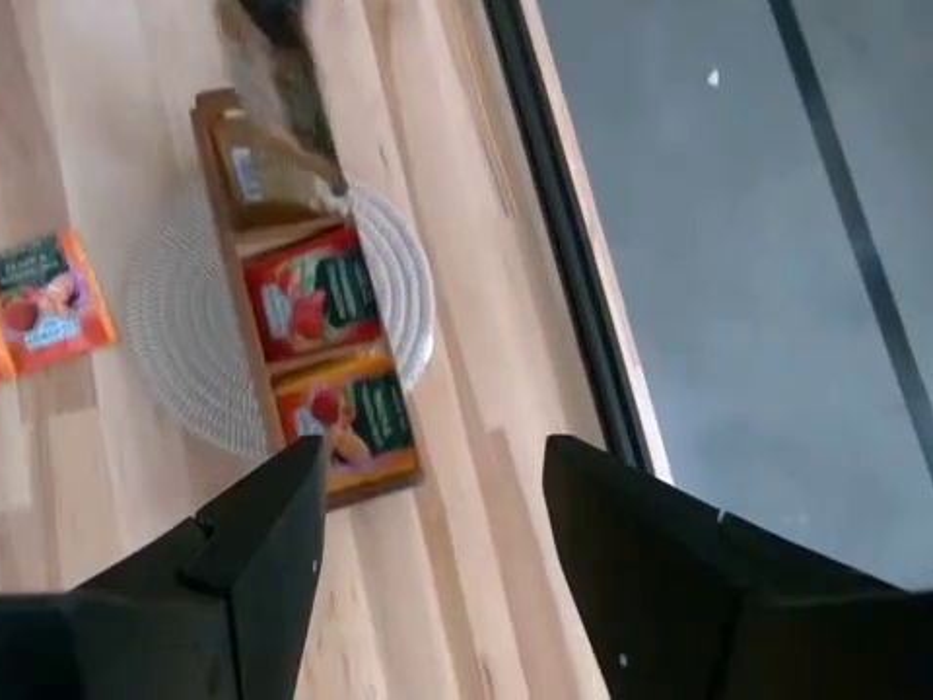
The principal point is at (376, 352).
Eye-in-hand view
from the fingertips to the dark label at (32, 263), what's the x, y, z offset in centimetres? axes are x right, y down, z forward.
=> (-22.8, -7.1, 27.4)
